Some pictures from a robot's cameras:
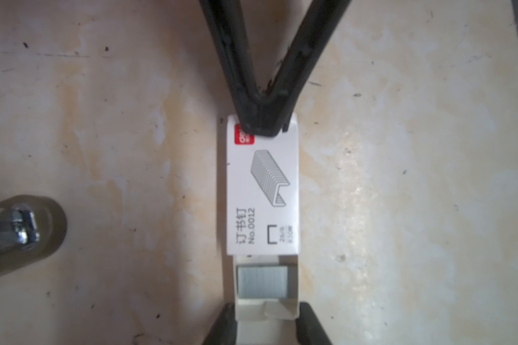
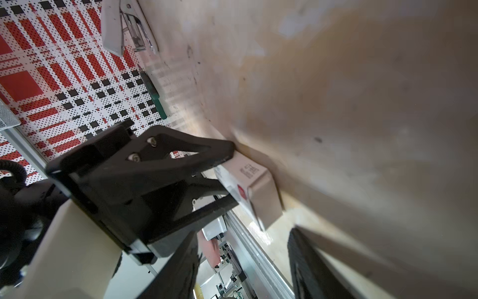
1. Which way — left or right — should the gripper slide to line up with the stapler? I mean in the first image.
Left.
